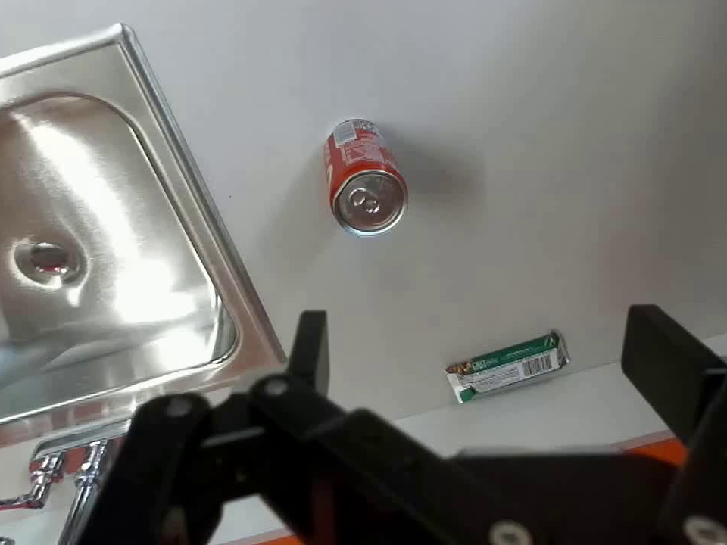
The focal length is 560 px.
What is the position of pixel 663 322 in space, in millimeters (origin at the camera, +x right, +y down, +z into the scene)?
(78, 13, 143)

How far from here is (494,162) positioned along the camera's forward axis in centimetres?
50.2

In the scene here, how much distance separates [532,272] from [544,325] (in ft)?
0.257

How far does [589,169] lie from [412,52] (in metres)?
0.205

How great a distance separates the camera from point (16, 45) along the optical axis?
412mm

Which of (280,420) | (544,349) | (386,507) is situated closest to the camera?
(386,507)

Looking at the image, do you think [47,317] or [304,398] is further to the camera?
[47,317]

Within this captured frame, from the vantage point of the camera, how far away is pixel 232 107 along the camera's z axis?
452 millimetres

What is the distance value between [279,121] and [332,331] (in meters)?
0.236

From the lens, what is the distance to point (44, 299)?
2.172ft

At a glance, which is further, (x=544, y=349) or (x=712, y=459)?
(x=544, y=349)

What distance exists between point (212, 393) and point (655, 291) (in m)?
0.509

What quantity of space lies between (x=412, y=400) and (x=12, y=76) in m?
0.508

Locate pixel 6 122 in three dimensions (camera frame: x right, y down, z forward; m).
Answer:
(-0.333, -0.140, 0.523)

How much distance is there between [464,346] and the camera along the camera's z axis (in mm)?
629

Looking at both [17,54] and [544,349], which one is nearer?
[17,54]

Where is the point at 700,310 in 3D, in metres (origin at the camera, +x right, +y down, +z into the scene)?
(0.389, 0.044, 0.638)

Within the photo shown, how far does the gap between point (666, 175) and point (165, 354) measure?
565mm

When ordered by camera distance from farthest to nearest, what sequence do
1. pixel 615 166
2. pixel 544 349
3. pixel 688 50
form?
pixel 544 349 > pixel 615 166 > pixel 688 50

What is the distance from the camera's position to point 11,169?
559 mm

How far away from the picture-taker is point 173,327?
65.2 cm

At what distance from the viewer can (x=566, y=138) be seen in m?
0.497

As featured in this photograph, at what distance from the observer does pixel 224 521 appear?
628mm
